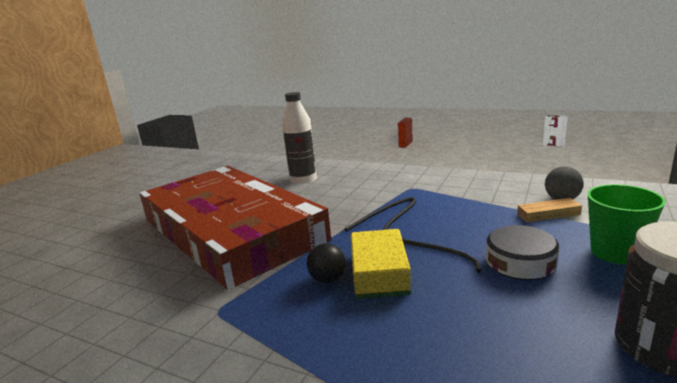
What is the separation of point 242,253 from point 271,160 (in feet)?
1.707

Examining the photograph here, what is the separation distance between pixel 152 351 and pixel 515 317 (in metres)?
0.393

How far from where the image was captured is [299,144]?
2.899 ft

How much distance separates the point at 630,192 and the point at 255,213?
50.6 cm

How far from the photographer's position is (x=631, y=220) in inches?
20.59

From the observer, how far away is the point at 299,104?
874 millimetres

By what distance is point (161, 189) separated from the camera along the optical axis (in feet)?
2.603

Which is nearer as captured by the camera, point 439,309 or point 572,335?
point 572,335

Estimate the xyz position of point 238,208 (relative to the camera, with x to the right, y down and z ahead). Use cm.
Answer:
(-15.2, 2.6, 68.4)

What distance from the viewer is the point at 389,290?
0.533 m

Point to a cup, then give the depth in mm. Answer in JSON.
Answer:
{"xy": [619, 223], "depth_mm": 530}

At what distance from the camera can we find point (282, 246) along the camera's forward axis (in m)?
0.620

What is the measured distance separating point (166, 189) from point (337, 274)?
1.302 feet

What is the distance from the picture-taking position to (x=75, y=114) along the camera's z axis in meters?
1.234

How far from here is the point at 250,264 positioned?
0.593 meters

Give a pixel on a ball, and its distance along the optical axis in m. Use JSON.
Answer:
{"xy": [326, 262], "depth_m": 0.548}

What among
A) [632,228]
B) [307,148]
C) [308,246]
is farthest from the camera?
[307,148]

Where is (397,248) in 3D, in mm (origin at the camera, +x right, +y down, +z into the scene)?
(74, 72, 567)

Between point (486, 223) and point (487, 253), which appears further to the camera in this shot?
point (486, 223)
